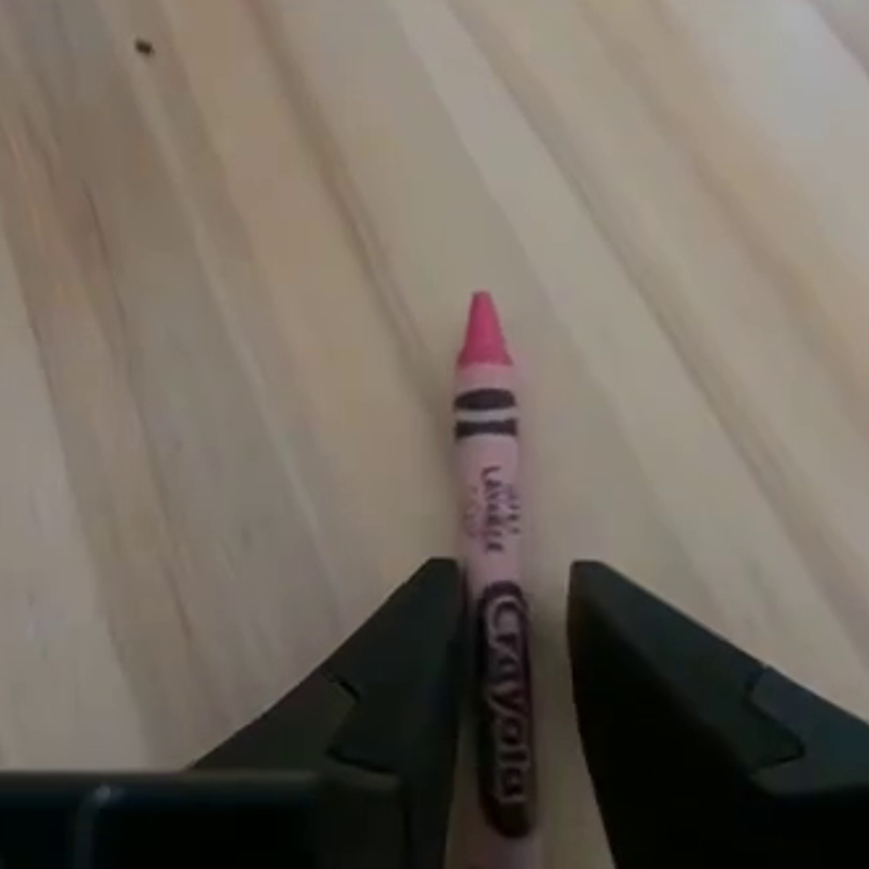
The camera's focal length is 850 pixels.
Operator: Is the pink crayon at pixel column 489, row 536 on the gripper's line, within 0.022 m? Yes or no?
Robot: Yes
